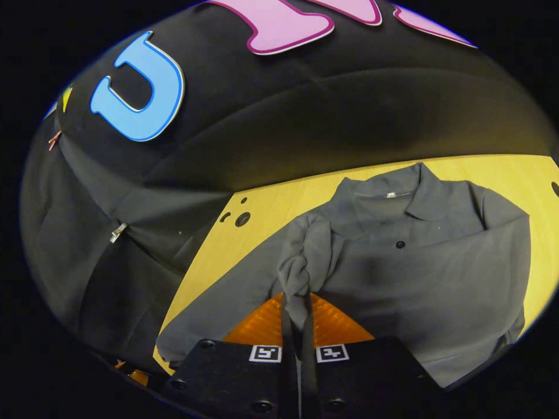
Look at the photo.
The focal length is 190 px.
The depth of the spot at pixel <251, 123> is 30.5 centimetres.
In this image, the depth of the spot at pixel <233, 155> is roughly 41.2 centimetres.
Looking through the camera, the spot at pixel <163, 246> is about 70.3 centimetres away.
In this image, the depth of the spot at pixel <382, 131> is roughly 26.8 centimetres.
The z-distance from the camera to the spot at pixel <254, 278> is 31.6 centimetres.
In this photo, of the spot at pixel <234, 146> and the spot at pixel <430, 205>, the more distant one is the spot at pixel <234, 146>.
